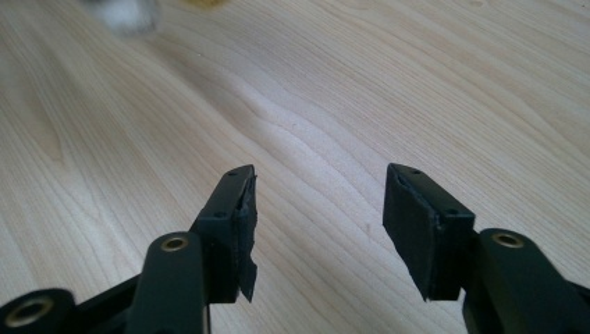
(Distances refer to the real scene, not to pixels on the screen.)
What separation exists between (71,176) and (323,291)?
0.519 feet

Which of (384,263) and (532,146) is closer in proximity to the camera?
(384,263)

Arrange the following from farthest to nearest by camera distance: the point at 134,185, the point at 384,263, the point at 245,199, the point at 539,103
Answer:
the point at 539,103 → the point at 134,185 → the point at 384,263 → the point at 245,199

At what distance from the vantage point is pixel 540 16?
0.228m

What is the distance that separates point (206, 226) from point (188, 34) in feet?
0.677

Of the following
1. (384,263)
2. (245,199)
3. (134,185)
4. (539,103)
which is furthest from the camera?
(539,103)

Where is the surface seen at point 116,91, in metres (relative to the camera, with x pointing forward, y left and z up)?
(0.205, 0.121, 0.052)

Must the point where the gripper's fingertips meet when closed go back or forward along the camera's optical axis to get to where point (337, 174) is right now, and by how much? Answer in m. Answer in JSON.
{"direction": "forward", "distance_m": 0.061}

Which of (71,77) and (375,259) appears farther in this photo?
(71,77)

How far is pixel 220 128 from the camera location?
0.189 m

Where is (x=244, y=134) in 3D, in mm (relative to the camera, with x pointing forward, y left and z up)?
(187, 31, 20)

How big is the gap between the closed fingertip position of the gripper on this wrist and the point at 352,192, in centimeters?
6.1

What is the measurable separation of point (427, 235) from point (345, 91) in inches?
5.70

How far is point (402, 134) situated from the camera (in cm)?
18.5

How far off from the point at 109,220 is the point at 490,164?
0.217 meters

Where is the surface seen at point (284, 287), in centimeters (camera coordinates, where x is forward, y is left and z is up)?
(14.7, 0.5, -5.9)

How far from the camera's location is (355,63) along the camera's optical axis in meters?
0.212

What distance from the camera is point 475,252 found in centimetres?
6.7

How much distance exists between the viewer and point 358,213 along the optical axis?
6.41 inches

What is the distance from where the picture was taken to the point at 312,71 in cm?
20.9

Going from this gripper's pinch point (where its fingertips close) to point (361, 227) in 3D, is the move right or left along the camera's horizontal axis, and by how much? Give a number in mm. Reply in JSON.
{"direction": "right", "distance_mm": 26}

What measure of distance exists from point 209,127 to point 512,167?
0.598 feet

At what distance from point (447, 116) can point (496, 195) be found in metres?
0.056

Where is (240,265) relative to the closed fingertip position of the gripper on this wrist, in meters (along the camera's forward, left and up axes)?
(-0.040, 0.022, -0.017)

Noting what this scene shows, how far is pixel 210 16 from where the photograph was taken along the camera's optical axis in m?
0.238

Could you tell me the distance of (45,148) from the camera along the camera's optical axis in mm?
186
